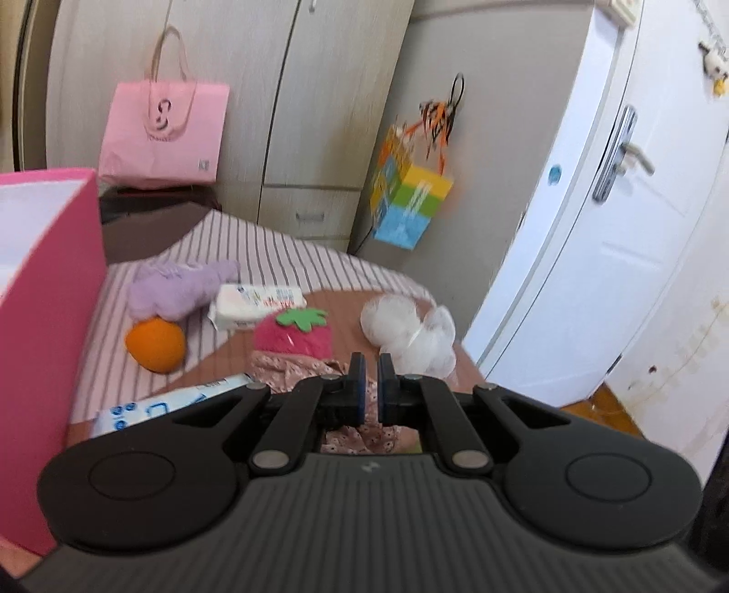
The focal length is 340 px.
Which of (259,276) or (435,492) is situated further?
(259,276)

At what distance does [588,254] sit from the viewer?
2.164ft

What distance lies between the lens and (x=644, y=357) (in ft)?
3.36

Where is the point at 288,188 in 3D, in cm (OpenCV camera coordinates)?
(-24.9, -29.5, 102.5)

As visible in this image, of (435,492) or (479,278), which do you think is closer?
(435,492)

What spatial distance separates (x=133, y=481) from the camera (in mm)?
44

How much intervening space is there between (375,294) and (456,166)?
1.571 feet

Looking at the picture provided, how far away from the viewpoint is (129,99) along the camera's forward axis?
59.0cm

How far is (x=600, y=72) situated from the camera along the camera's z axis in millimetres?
409

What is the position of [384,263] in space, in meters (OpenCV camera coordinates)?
(0.052, -0.056, 1.054)

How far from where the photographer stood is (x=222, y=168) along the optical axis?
34.86 inches

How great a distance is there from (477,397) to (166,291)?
0.698ft

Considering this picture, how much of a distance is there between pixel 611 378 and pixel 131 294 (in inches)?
63.63

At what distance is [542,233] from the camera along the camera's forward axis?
0.59 metres

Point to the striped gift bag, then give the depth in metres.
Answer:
(412,203), 0.714 metres

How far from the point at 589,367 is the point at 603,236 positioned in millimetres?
642

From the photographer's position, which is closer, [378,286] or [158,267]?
[158,267]

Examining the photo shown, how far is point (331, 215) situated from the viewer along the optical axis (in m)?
1.16
